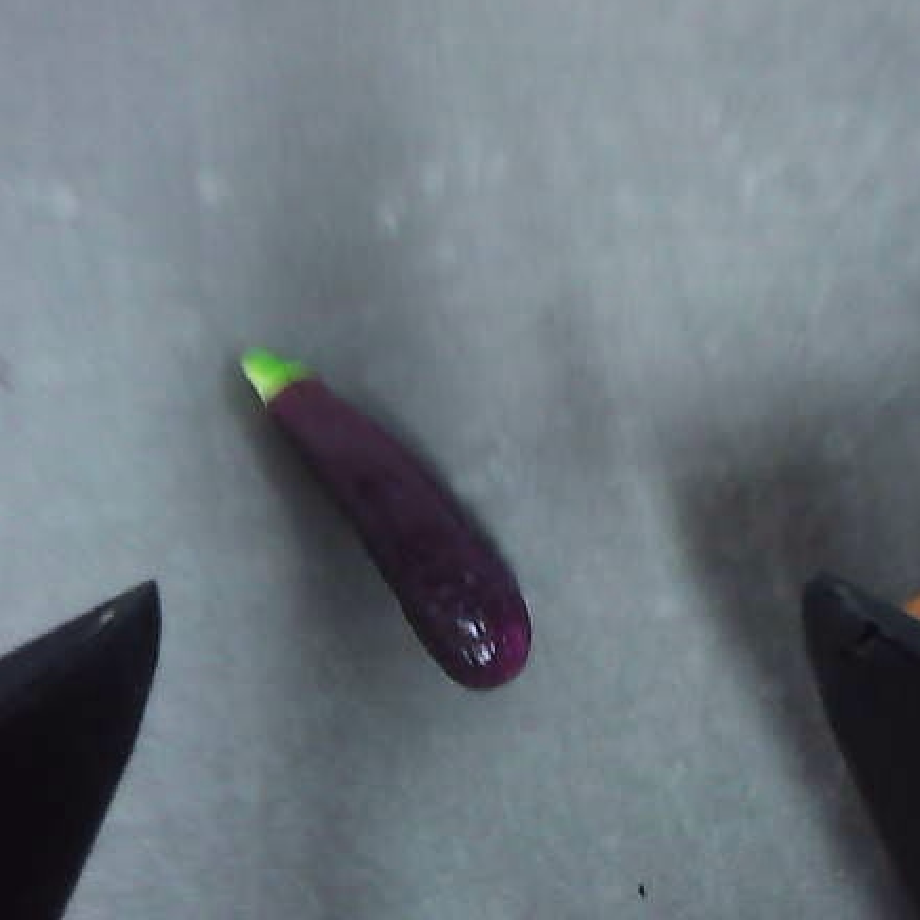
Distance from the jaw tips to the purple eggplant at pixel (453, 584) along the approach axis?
Approximately 20.0 cm
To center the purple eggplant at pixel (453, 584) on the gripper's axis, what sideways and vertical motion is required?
Left 1.2 cm, then down 11.3 cm
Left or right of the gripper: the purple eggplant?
Left
